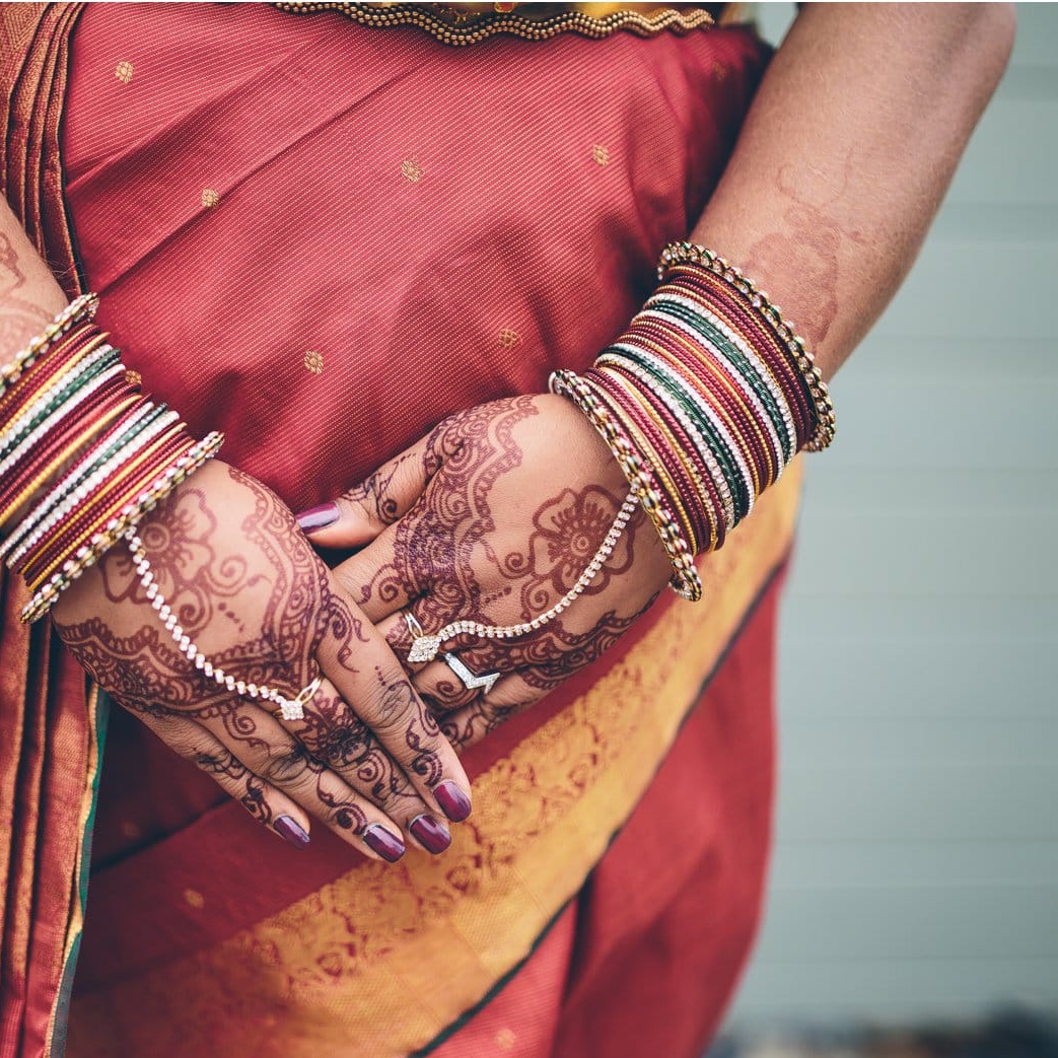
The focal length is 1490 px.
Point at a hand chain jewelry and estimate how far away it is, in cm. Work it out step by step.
Pixel: (511, 632)
Endpoints: (413, 663), (637, 506)
Span in pixels = √((637 − 413)² + (663 − 506)²) = 274 px
Actual span ≈ 7.9 cm
Distance = focal length × actual span ÷ span in pixels = 1490 × 7.9 ÷ 274 = 43.0 cm
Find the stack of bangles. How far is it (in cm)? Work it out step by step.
Pixel: (703, 403)
Endpoints: (692, 600), (707, 249)
Span in pixels = √((707 − 692)² + (600 − 249)²) = 351 px
Actual span ≈ 10.1 cm
Distance = focal length × actual span ÷ span in pixels = 1490 × 10.1 ÷ 351 = 42.9 cm
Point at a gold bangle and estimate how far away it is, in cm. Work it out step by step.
Pixel: (771, 319)
Endpoints: (689, 241), (833, 439)
Span in pixels = √((833 − 689)² + (439 − 241)²) = 245 px
Actual span ≈ 7.2 cm
Distance = focal length × actual span ÷ span in pixels = 1490 × 7.2 ÷ 245 = 43.8 cm
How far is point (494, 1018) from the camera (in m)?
0.510
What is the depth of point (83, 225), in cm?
43.6
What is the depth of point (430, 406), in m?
0.449
